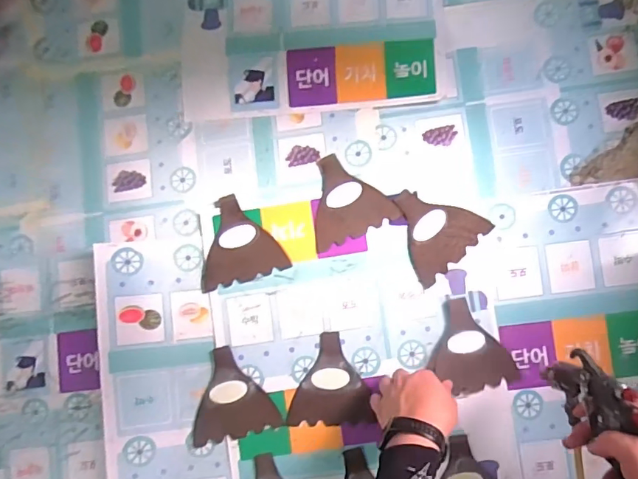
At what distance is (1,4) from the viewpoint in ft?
2.65

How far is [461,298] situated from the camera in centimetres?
58.5

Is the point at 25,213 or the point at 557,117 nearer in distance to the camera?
the point at 557,117

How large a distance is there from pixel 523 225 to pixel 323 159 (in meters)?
0.29

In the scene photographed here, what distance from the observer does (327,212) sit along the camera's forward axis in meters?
0.65

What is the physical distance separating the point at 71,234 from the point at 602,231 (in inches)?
29.11

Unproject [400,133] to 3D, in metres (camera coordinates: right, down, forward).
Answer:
(0.118, -0.144, 0.654)

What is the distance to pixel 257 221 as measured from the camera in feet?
2.21

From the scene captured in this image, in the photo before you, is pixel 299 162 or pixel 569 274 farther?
pixel 299 162

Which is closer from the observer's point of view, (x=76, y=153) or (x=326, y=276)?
(x=326, y=276)

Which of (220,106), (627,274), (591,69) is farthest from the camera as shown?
(220,106)

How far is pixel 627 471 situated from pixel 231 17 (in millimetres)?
756

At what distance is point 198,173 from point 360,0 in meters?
0.33

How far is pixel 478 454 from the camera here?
542 millimetres

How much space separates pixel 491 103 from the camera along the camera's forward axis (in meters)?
0.63

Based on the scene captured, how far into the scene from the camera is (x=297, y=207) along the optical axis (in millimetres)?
663

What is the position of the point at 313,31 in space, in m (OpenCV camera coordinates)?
(0.000, -0.287, 0.704)

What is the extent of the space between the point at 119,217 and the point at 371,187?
362 millimetres

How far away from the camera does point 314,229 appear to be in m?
0.65

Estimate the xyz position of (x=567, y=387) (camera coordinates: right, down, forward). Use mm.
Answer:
(251, 149, 417)

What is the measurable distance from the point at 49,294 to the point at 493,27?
0.73m

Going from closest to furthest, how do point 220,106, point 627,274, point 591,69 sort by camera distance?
point 627,274, point 591,69, point 220,106

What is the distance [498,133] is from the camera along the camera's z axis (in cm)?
62.0
